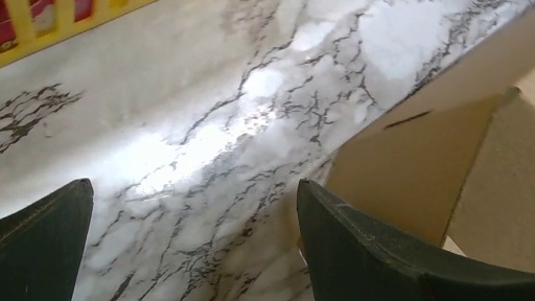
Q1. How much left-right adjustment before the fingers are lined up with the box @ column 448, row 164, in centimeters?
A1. right by 7.0

